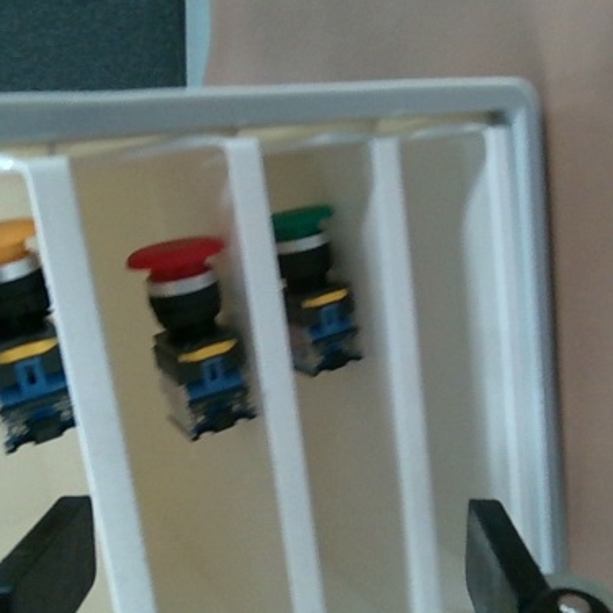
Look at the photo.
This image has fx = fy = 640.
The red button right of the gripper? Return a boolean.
false
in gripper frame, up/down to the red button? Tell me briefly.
Target offset 6.9 cm up.
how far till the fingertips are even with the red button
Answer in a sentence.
I'd say 8.4 cm.
